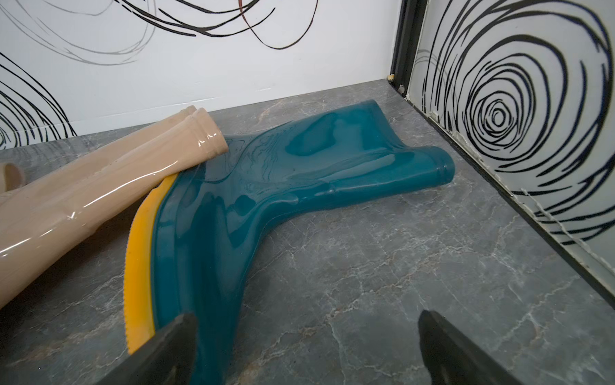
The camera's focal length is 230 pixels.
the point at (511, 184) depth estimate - 29 centimeters.
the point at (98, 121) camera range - 42 centimeters.
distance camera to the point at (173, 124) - 20 centimeters.
